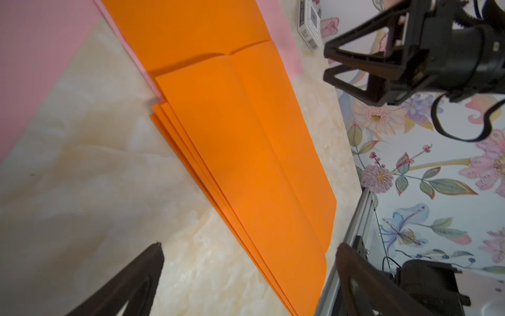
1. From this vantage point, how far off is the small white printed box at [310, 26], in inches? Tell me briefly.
Roughly 14 inches from the viewpoint.
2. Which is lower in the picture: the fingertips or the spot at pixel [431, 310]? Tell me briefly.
In the picture, the spot at pixel [431, 310] appears lower than the fingertips.
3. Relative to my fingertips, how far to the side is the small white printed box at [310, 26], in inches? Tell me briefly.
Estimate: 5 inches right.
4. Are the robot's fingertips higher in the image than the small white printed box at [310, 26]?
No.
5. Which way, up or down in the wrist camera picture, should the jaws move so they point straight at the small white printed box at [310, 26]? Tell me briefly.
Looks like up.
